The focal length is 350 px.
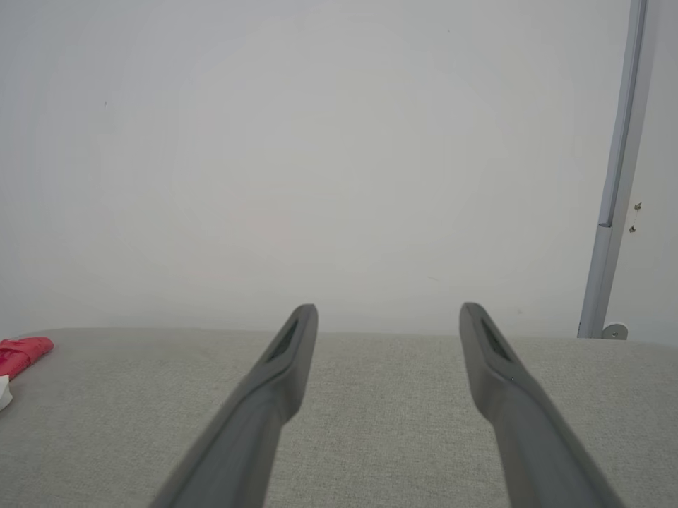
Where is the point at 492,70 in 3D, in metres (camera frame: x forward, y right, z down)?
(0.451, 0.208, -0.250)

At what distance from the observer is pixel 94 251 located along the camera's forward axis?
2.376ft

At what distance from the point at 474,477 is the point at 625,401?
17.9 cm

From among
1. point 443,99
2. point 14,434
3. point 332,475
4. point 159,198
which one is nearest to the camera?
point 332,475

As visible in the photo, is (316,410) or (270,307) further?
(270,307)

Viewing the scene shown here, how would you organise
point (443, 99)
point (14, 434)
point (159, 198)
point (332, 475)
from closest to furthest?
point (332, 475) < point (14, 434) < point (443, 99) < point (159, 198)

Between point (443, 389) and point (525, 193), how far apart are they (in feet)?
1.08

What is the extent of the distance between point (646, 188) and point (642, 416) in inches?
16.18

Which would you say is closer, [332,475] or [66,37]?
[332,475]

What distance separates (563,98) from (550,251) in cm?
22.7

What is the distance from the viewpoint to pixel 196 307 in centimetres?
72.2

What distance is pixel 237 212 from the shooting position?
0.62m

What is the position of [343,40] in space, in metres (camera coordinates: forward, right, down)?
(0.482, 0.006, -0.296)

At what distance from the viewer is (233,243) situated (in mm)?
646

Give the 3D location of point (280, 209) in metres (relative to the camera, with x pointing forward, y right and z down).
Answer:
(0.600, -0.096, -0.074)

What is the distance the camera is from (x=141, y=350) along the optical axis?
49.5 cm

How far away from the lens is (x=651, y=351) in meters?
0.37

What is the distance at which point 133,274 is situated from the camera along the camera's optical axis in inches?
28.61

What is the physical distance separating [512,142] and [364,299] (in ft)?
1.16

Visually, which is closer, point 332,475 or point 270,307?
point 332,475

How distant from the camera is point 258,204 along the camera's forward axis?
1.989ft

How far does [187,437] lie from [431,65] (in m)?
0.52

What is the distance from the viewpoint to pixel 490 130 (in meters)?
0.48
